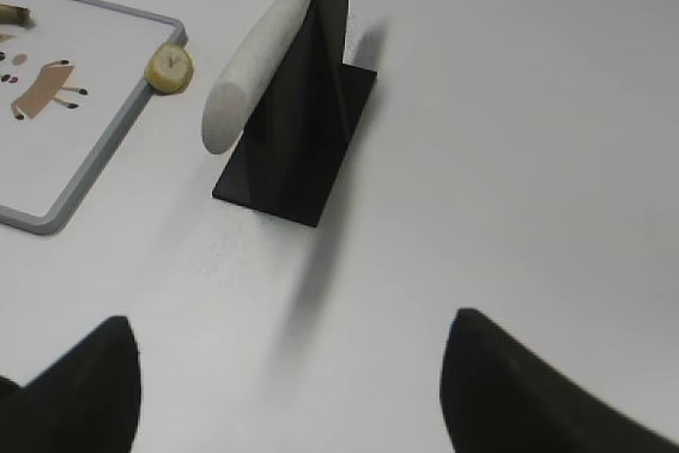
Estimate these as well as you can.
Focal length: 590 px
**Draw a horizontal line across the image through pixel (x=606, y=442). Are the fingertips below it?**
no

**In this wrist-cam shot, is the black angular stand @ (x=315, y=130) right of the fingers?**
yes

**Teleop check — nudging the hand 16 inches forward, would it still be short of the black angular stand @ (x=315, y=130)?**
no

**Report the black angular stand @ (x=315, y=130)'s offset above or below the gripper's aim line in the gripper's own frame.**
down: 1.3 inches

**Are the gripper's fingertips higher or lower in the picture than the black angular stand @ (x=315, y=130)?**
lower

